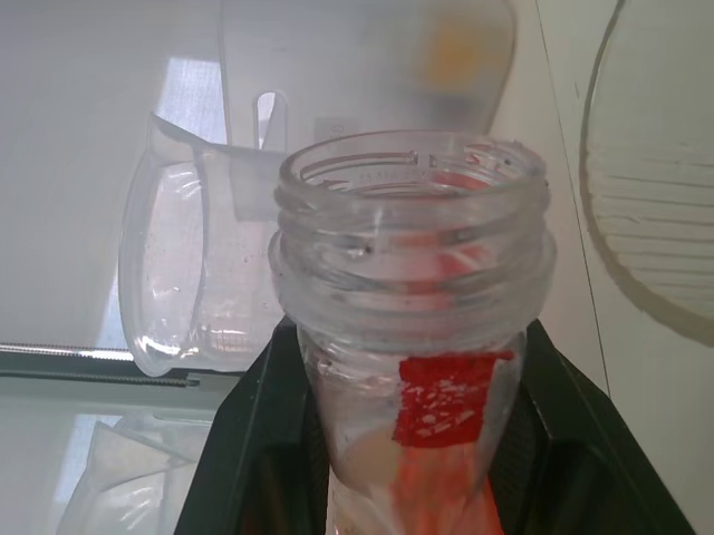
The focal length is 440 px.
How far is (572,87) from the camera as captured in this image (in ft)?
0.882

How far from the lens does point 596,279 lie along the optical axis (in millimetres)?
228

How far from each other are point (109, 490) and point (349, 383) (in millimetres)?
280

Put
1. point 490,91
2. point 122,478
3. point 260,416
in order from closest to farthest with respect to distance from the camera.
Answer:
point 260,416
point 122,478
point 490,91

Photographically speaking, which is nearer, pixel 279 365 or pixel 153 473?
pixel 279 365

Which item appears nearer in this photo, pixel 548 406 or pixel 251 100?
pixel 548 406

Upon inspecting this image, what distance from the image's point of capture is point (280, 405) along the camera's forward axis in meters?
0.060

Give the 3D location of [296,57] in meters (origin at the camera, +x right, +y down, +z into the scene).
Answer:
(-0.047, -0.163, 0.343)

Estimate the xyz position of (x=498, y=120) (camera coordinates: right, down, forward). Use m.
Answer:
(0.121, -0.123, 0.372)

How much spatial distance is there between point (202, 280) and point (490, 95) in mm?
271

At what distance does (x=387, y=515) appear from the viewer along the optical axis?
0.064 metres

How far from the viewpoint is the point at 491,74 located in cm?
35.2

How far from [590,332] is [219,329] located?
0.232 meters

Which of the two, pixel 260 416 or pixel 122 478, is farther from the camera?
pixel 122 478

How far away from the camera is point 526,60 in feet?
1.107

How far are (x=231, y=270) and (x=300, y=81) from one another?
0.549 feet

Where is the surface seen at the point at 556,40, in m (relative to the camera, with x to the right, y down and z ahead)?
(0.137, -0.154, 0.298)

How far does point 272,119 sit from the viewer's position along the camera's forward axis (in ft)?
1.230

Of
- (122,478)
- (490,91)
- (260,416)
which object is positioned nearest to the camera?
(260,416)

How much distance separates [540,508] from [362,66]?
0.342m

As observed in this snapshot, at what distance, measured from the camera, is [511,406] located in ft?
0.209

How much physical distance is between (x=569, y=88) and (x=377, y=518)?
28.8cm

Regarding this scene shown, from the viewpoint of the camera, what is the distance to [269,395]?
62 millimetres
